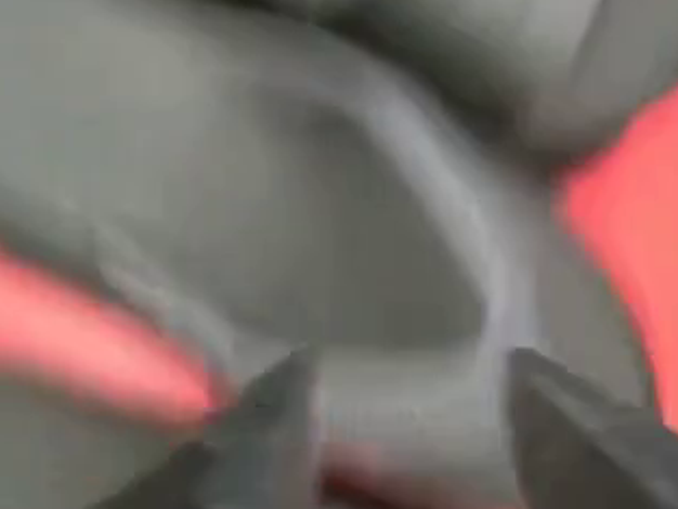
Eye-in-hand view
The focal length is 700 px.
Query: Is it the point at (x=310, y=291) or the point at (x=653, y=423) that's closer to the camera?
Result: The point at (x=653, y=423).
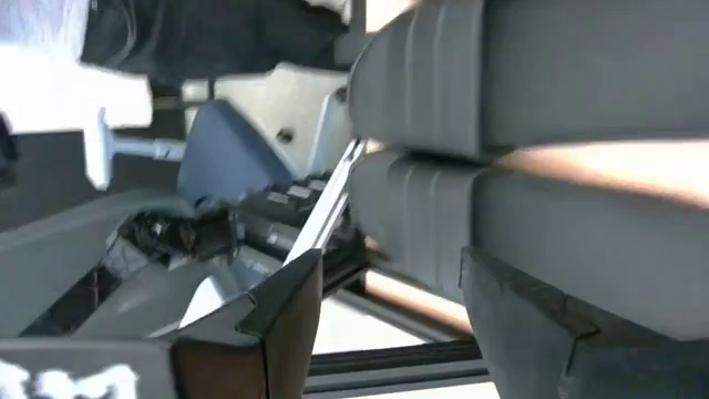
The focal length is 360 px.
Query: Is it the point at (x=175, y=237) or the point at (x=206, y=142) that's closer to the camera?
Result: The point at (x=175, y=237).
